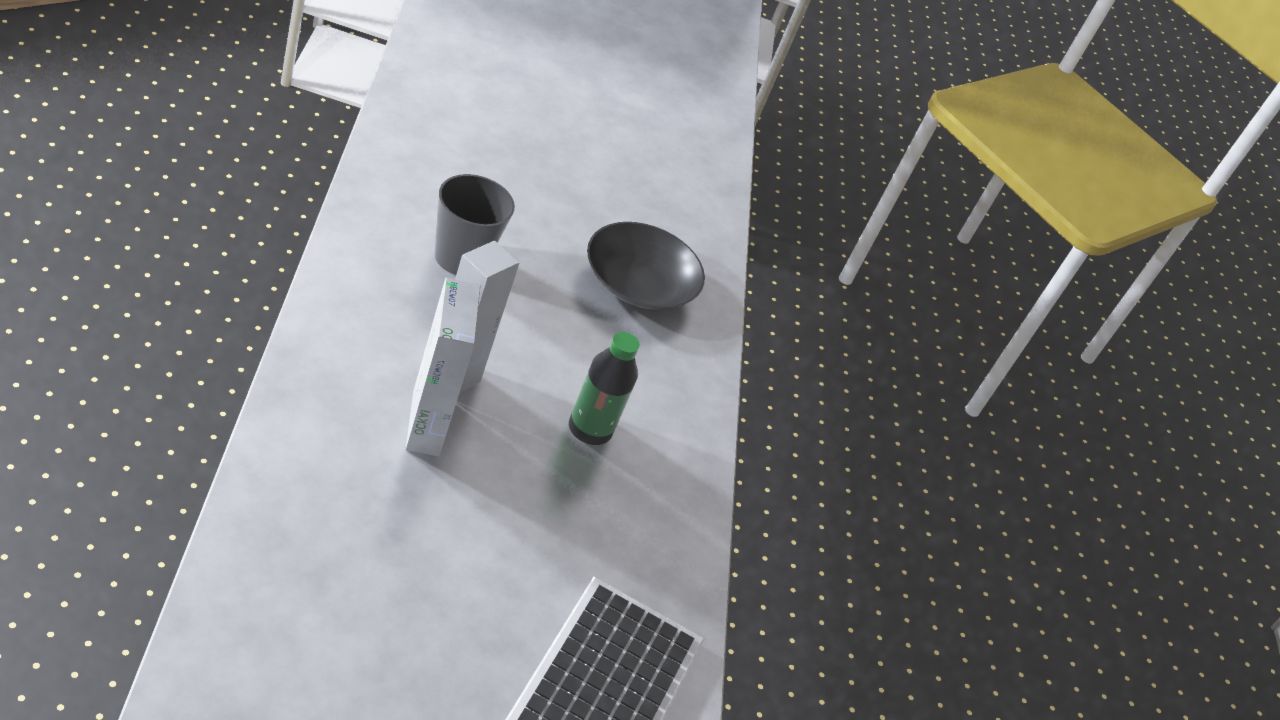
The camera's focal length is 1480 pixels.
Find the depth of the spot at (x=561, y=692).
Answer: 4.6 feet
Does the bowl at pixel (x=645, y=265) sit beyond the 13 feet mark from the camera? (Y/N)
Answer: N
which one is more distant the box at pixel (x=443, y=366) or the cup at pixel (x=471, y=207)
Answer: the cup
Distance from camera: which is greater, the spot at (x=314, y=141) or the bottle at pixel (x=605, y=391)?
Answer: the spot at (x=314, y=141)
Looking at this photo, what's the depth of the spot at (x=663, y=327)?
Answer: 6.0 feet
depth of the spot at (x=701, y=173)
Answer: 6.8 feet
